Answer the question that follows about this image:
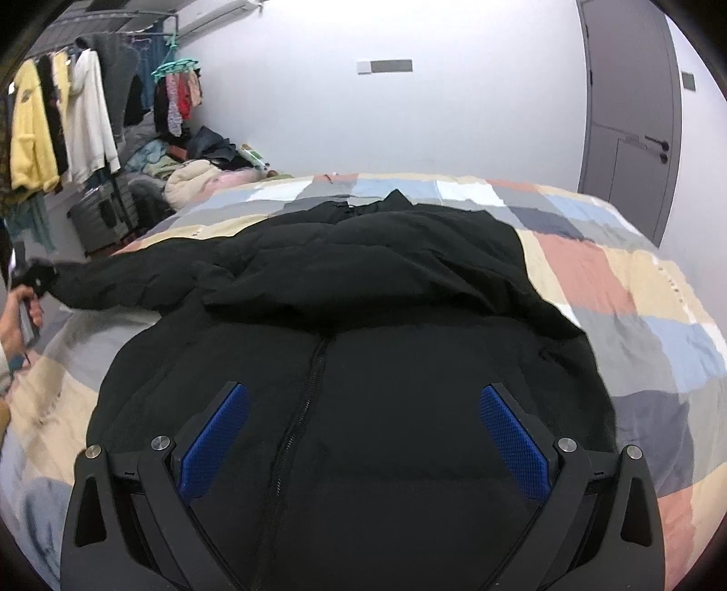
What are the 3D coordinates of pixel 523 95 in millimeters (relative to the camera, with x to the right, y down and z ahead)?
(1026, -1313, 1169)

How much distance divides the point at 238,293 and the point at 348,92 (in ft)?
5.68

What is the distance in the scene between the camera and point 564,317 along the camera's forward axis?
0.24m

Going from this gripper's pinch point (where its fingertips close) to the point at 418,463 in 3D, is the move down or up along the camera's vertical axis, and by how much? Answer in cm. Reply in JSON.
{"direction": "down", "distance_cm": 7.0}

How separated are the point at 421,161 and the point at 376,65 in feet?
2.38

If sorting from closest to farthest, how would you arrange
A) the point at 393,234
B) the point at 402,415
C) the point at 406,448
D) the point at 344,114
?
the point at 406,448
the point at 402,415
the point at 393,234
the point at 344,114

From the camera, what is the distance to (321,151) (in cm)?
170.2

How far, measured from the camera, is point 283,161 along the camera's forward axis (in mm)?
1771

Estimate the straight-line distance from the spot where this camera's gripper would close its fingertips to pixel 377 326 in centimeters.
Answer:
15.8

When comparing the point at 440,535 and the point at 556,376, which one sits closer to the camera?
the point at 440,535

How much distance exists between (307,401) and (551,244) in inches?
21.28

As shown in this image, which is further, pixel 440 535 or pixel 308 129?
pixel 308 129

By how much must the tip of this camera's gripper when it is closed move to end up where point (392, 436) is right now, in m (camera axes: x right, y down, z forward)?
(0.021, 0.056, 0.050)

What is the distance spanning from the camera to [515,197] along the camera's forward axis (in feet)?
2.24

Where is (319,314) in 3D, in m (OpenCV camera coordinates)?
(-0.043, 0.012, 0.286)

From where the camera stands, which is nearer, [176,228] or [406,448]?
[406,448]

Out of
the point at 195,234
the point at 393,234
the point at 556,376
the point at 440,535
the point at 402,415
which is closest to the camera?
the point at 440,535

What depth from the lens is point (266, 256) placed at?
1.065 feet

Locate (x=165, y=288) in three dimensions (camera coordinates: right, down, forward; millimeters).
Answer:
(-309, -22, 364)

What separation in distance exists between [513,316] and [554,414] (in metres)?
0.13

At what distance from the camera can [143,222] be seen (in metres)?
1.42

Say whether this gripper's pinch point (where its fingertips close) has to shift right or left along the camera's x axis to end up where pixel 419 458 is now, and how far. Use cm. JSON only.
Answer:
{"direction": "right", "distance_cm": 3.8}

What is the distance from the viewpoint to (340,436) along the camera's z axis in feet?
0.59

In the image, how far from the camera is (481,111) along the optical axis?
1.33m

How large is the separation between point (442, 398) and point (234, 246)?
0.33m

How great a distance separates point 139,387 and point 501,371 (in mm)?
383

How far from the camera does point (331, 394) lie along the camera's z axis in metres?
0.22
